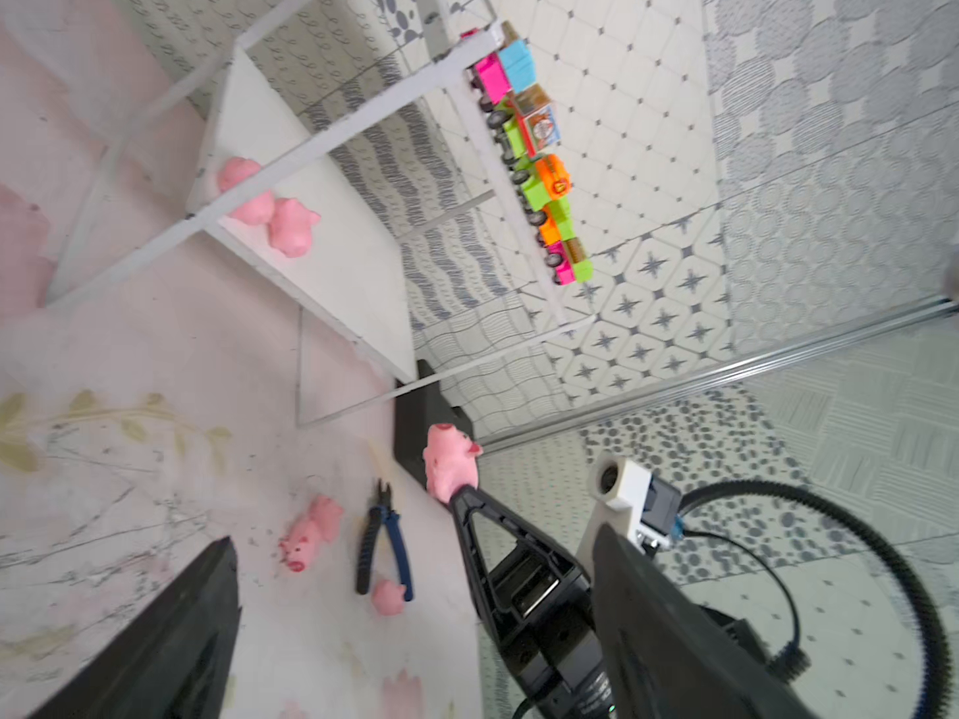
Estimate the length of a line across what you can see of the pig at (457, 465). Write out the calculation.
Real size: about 3.3 cm
Edges: (424, 460), (476, 468)
Size in pixels = sqrt((476 - 424)^2 + (468 - 460)^2) = 53 px
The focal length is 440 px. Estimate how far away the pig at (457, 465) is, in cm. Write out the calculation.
Distance from the camera = focal length * real size / size in pixels = 440 * 3.3 / 53 = 27.4 cm
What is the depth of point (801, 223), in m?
0.712
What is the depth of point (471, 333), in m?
0.861
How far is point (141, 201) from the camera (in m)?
0.444
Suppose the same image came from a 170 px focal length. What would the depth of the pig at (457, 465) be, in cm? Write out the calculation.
Distance from the camera = focal length * real size / size in pixels = 170 * 3.3 / 53 = 10.6 cm
